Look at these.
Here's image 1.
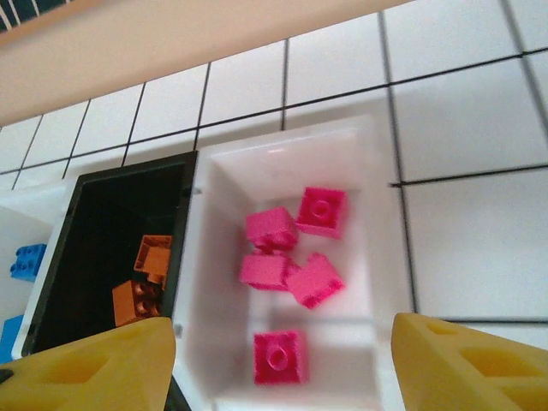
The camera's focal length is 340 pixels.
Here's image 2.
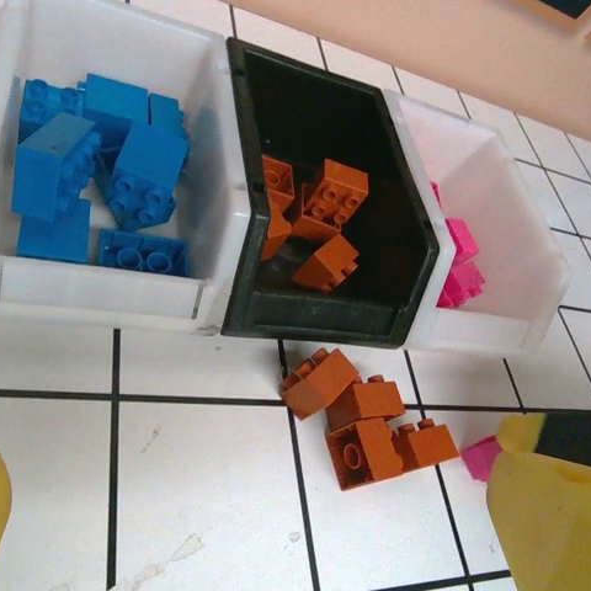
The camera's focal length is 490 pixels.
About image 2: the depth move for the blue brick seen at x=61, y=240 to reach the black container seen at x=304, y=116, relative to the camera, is farther
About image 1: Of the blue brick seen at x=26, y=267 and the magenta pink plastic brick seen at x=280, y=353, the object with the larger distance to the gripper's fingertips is the blue brick.
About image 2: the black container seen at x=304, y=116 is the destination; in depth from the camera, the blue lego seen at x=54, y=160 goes farther
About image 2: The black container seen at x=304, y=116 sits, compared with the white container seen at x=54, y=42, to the right in the photo.
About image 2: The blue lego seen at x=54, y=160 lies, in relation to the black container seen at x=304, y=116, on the left side of it in the image.
